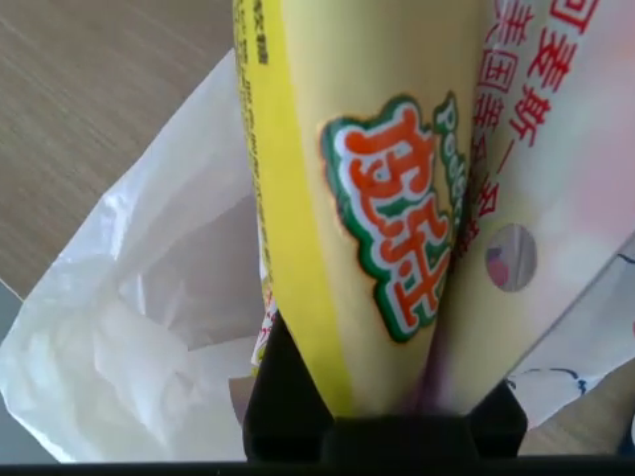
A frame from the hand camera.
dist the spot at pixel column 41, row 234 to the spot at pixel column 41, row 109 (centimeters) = 9
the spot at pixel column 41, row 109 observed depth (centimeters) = 28
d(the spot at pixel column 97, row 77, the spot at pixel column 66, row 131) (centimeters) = 4
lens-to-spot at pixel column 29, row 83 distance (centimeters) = 28
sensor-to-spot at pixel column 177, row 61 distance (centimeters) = 28
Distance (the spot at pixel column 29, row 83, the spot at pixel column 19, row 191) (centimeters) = 8
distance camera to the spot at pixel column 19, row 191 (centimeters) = 26
